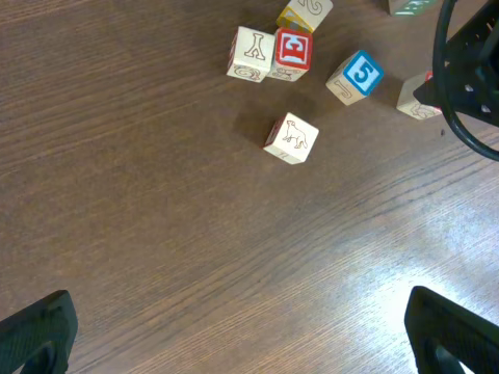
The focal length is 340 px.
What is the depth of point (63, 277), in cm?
25.6
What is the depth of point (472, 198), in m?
0.344
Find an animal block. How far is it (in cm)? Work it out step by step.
Pixel: (253, 48)
Opposite edges: (245, 79), (257, 31)
Span in the image = √((257 − 245)² + (79 − 31)²) = 49 px
Physical span ≈ 3.8 cm
Distance = focal length × physical span ÷ span in the image = 340 × 3.8 ÷ 49 = 26.4 cm
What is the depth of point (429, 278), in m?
0.331
